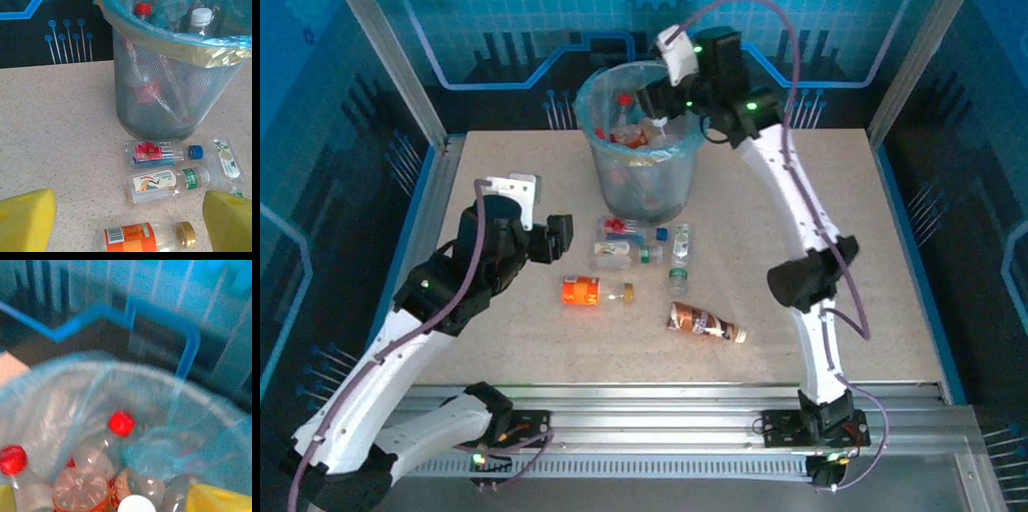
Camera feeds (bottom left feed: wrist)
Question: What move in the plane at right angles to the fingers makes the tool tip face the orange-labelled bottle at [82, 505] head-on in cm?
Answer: left 1.6 and down 14.0

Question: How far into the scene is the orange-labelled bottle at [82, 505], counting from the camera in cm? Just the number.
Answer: 26.5

